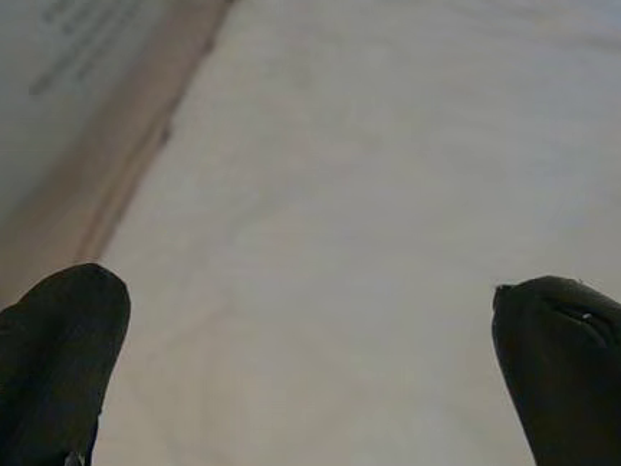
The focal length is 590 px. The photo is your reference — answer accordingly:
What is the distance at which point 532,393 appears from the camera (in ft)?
0.30

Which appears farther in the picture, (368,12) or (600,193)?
(368,12)

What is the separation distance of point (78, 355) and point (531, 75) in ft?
1.92

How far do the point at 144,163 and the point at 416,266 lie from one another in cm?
34.8

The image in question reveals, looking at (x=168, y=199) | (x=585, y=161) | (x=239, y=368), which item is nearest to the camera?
(x=239, y=368)

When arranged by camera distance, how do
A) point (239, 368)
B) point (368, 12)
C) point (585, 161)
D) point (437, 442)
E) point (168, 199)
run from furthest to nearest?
point (368, 12), point (168, 199), point (585, 161), point (239, 368), point (437, 442)

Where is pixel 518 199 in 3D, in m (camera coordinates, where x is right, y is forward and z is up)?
(0.150, 0.446, 0.024)

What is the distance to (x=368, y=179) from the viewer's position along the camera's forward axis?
1.680 ft

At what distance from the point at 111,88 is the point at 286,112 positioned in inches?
7.77

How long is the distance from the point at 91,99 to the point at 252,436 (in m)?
0.43

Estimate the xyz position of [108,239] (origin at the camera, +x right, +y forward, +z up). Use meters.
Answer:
(-0.188, 0.537, -0.006)

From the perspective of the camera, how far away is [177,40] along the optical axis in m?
0.82

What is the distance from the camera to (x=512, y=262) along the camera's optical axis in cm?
39.6

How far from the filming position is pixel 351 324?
1.264 feet

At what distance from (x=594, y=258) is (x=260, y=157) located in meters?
0.32

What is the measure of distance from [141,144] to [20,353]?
0.62 m

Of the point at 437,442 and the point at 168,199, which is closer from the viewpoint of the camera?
the point at 437,442

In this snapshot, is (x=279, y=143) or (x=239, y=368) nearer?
(x=239, y=368)

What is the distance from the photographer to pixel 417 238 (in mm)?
438

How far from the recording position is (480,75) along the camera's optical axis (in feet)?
2.00

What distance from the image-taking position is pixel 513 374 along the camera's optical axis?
98 mm

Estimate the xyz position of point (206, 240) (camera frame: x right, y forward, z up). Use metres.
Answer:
(-0.089, 0.496, -0.007)

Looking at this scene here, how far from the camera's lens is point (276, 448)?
324 mm
